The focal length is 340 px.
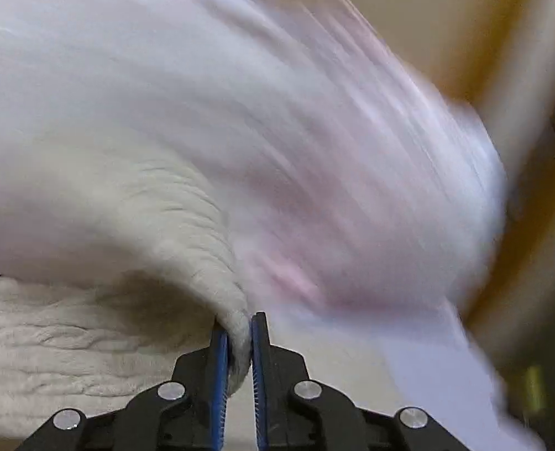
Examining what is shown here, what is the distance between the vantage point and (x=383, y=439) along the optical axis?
0.063 meters

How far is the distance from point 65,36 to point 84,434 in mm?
251

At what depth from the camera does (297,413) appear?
0.070 m

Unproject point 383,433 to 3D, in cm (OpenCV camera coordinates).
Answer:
(2.6, 4.7, 6.5)

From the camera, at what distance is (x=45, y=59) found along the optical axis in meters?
0.181

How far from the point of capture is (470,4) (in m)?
0.433

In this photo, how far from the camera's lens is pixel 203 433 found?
6.2 cm

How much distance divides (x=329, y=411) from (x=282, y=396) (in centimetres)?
1.4

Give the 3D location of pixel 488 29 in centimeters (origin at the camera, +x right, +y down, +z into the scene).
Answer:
(39.5, -36.0, 46.2)

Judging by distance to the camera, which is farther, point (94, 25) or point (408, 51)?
point (408, 51)

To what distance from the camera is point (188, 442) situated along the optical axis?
5.8cm

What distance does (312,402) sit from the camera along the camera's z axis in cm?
6.9

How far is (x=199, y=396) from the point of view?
7.4 cm

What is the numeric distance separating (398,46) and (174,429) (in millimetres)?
528

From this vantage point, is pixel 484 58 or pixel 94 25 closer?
pixel 94 25

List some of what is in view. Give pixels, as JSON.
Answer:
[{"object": "sweater", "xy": [22, 350]}]
